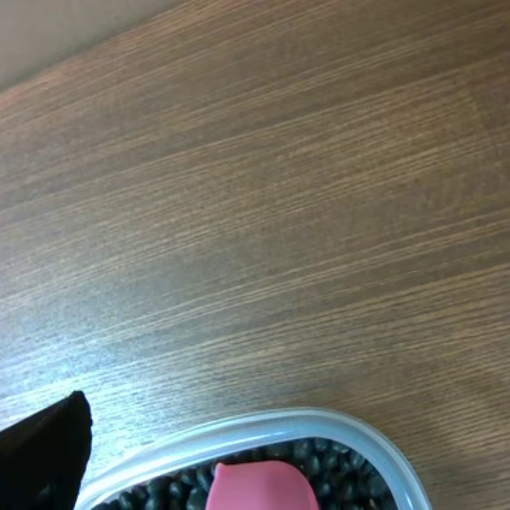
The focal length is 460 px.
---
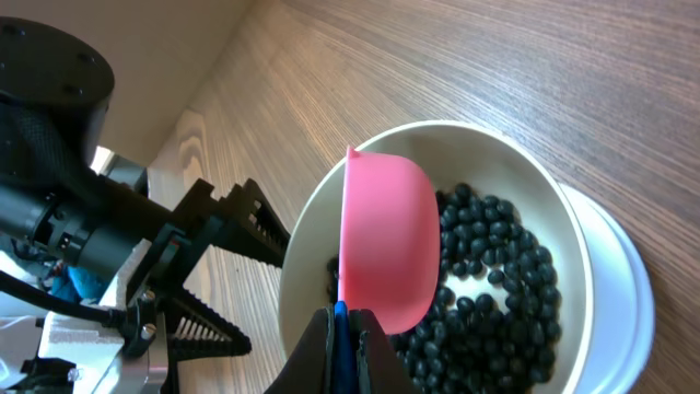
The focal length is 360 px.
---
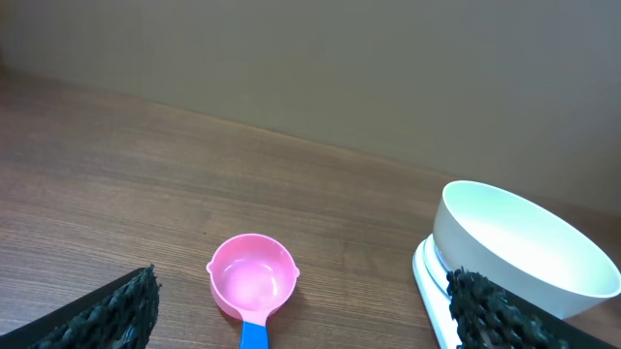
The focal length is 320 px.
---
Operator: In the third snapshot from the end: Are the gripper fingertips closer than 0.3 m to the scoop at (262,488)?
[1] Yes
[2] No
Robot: [1]
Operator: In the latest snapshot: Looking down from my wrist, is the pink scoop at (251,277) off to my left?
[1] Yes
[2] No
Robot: [1]
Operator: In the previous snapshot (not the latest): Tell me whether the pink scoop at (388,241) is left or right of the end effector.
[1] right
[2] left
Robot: [1]
